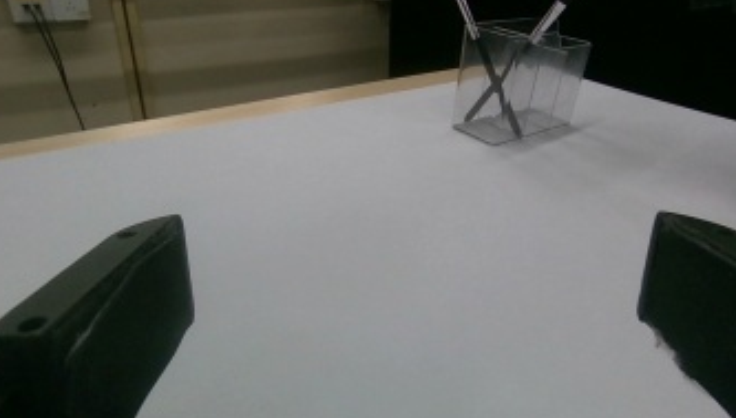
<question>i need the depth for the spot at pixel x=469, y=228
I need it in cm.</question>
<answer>32.4</answer>
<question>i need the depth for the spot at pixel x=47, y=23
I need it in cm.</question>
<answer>117.8</answer>
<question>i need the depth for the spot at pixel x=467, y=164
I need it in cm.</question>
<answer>41.2</answer>
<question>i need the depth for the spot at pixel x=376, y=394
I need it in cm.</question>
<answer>20.5</answer>
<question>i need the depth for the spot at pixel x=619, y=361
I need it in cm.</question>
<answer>22.9</answer>
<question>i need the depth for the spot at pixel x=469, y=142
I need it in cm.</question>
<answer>45.4</answer>
